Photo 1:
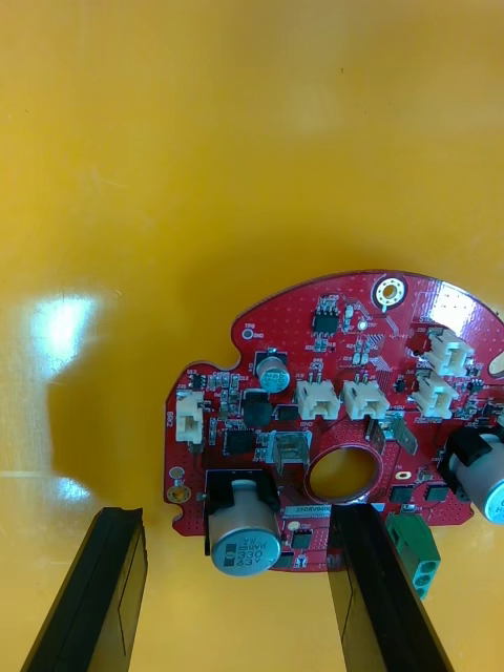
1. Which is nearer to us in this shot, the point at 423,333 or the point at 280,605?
point at 423,333
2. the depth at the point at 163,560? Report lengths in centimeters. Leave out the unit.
11.5
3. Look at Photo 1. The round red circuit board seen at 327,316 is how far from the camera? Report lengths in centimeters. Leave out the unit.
8.6
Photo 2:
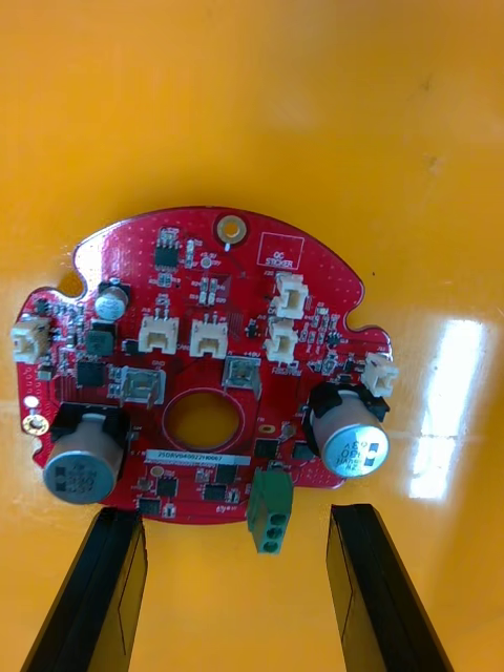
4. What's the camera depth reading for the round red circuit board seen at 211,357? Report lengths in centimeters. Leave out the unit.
9.9
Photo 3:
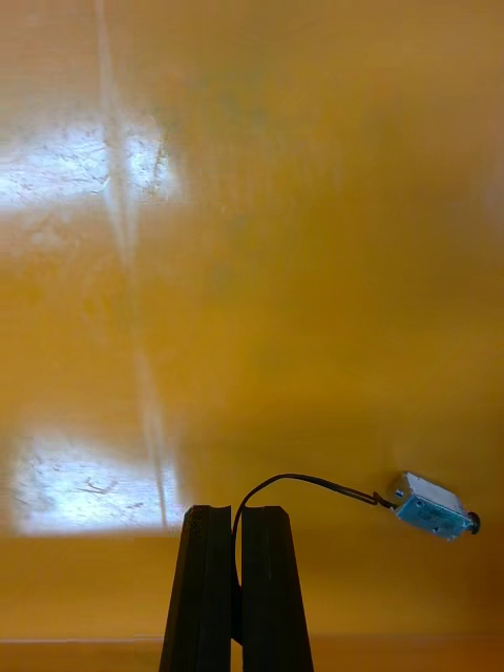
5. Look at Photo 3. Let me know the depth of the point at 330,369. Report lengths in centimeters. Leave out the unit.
11.8
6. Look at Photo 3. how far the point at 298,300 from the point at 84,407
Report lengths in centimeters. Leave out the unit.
7.1
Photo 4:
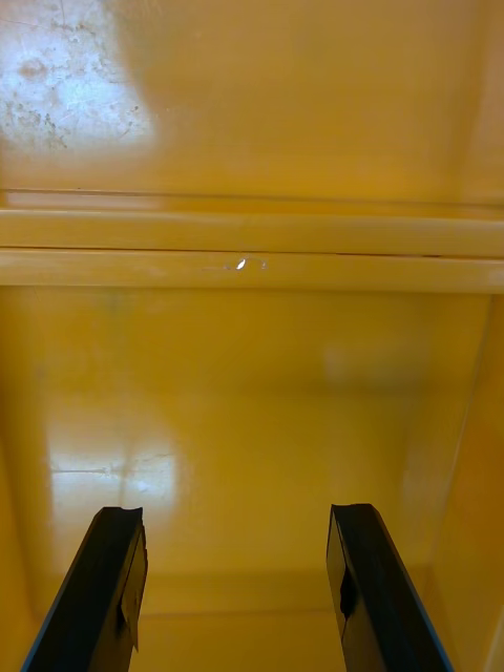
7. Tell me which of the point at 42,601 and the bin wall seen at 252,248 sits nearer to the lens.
bin wall seen at 252,248
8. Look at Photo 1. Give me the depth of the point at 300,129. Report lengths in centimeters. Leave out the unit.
9.2
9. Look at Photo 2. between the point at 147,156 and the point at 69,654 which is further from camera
point at 147,156
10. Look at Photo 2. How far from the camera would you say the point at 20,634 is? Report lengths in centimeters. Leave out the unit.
12.9
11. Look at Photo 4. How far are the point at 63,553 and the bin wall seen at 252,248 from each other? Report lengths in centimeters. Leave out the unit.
26.7
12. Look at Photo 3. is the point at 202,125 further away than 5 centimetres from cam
yes
